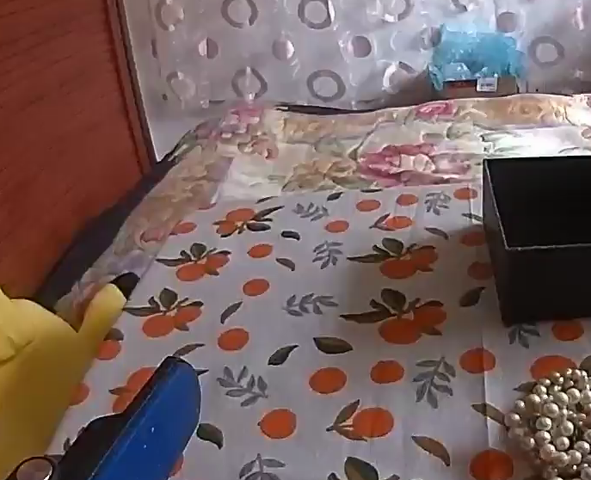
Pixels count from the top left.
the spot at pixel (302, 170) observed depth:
4 feet
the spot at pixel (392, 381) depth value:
1 foot
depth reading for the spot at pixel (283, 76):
7 feet
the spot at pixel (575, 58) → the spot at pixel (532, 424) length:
7 feet
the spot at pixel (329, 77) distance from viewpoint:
7 feet
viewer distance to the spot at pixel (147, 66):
7 feet
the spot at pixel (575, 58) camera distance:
6 feet
